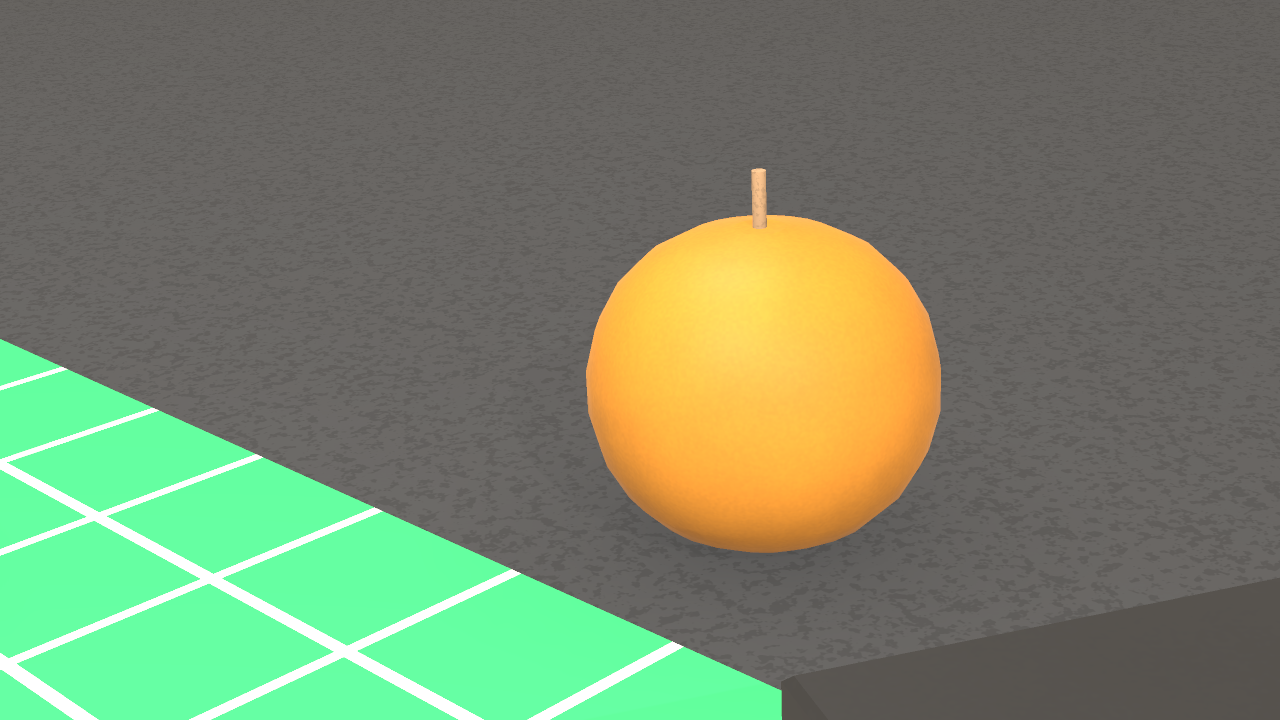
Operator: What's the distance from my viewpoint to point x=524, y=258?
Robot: 51.4 centimetres
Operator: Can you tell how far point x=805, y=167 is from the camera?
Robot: 58.9 centimetres
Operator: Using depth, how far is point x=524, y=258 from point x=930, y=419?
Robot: 20.6 centimetres
